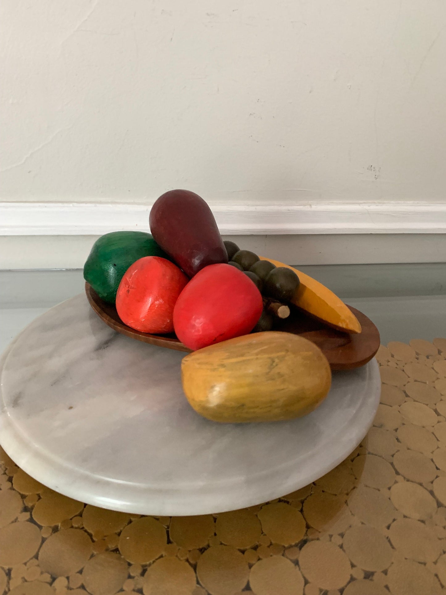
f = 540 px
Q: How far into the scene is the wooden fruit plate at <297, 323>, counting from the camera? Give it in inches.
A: 20.9 inches.
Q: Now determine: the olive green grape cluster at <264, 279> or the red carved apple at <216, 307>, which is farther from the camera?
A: The olive green grape cluster.
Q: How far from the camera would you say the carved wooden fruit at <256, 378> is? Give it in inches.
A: 15.4 inches.
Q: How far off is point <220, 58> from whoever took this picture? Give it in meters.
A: 0.688 meters.
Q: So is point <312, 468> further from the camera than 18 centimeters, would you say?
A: Yep.
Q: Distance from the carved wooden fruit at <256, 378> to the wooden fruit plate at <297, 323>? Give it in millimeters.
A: 151 millimeters.
